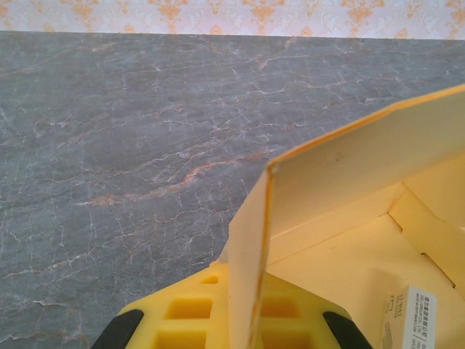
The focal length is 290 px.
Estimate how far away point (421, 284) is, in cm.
18.1
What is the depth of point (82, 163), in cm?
27.1
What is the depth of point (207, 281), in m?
0.081
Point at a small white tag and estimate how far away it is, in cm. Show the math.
Pixel: (403, 321)
Edge pixels: (384, 316), (434, 319)
Size in the image = sqrt((434 - 384)^2 + (319 - 316)^2) = 50 px
True size: about 2.6 cm
Depth = focal length * true size / size in the image = 290 * 2.6 / 50 = 15.1 cm
